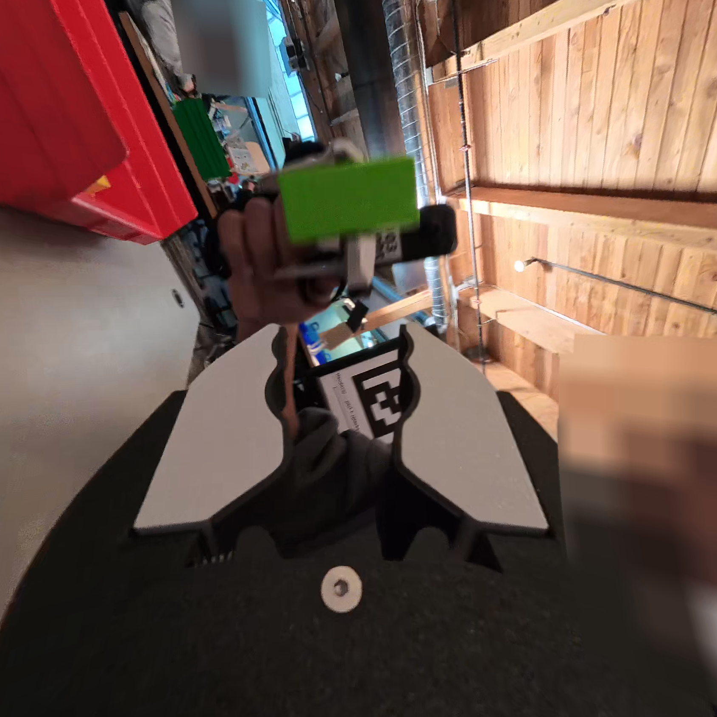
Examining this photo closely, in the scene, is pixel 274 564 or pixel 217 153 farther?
pixel 217 153

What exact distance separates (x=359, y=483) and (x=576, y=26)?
3.495 meters

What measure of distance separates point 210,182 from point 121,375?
4.937 feet

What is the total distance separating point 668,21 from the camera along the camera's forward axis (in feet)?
6.467

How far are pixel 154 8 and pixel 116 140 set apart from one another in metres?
1.932

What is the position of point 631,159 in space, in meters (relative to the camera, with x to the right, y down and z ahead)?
(1.903, -1.391, 2.449)

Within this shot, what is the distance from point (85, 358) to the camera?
265 mm

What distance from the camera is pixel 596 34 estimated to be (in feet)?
7.599

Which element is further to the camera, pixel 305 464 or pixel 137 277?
pixel 137 277

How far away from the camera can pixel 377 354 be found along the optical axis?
0.751 metres

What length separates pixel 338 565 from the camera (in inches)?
13.45

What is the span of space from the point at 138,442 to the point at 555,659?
8.3 centimetres

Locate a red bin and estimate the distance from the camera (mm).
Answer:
[49, 99], 212 mm

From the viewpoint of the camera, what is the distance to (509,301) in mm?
4084

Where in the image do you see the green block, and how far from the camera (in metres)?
(349, 198), 0.142 metres

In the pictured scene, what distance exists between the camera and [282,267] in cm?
24.3

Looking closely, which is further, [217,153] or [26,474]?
[217,153]

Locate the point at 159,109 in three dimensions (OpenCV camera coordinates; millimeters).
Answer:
(-829, -1026, 1362)

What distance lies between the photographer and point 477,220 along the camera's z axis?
4.276 metres
